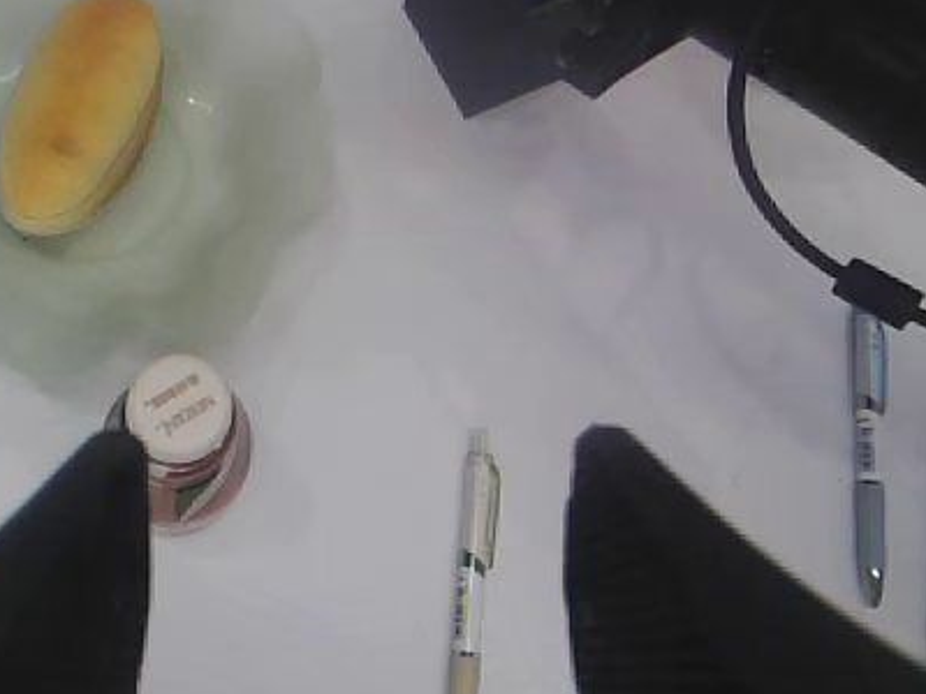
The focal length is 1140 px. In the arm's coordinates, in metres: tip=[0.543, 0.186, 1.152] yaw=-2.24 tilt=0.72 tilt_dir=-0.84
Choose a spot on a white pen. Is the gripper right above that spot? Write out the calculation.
White pen: at (471, 609)
Spot straight below the gripper: (209, 590)
Gap right in the picture ≈ 0.111 m
Gap up in the picture ≈ -0.007 m
Picture right, in the arm's axes = (cos(yaw), sin(yaw)) = (cos(-2.24), sin(-2.24)) = (-0.620, -0.784)
Picture up, in the arm's axes = (-sin(yaw), cos(yaw)) = (0.784, -0.620)
Move = gap right × picture right + gap up × picture up = 0.111 × (-0.620, -0.784) + (-0.007) × (0.784, -0.620) = (-0.074, -0.083) m
Goal = tip + move = (0.543, 0.186) + (-0.074, -0.083) = (0.469, 0.103) m
Length of the move = √((-0.074)² + (-0.083)²) = 0.111 m
Lined up (within 0.02 m)? 0.111 ≥ 0.02, so no
